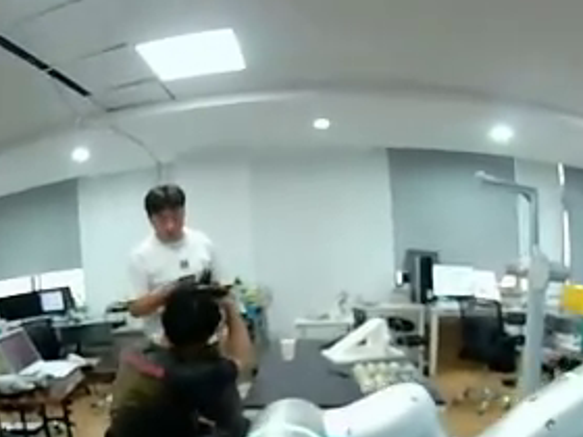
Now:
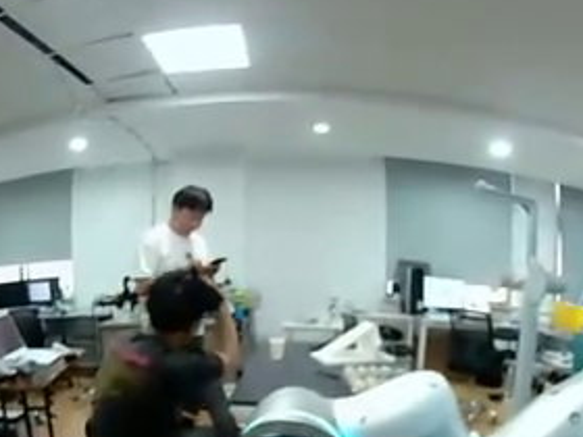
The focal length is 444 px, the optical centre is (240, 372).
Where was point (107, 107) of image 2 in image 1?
[106, 116]
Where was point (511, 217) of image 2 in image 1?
[516, 202]
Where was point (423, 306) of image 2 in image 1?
[433, 295]
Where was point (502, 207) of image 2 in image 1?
[506, 193]
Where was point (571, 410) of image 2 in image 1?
[547, 418]
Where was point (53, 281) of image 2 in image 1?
[64, 291]
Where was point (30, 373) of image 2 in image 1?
[47, 387]
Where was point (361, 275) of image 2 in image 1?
[370, 267]
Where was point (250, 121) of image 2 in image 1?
[250, 121]
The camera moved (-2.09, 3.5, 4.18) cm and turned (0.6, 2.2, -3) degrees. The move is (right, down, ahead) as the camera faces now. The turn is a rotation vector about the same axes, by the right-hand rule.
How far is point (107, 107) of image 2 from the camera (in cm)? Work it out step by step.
Same point in image 1: (106, 116)
Lens distortion: too large to triangulate
Depth ≈ 300.6 cm
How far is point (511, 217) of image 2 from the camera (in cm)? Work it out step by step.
Same point in image 1: (516, 202)
Lens distortion: too large to triangulate
Depth ≈ 447.9 cm
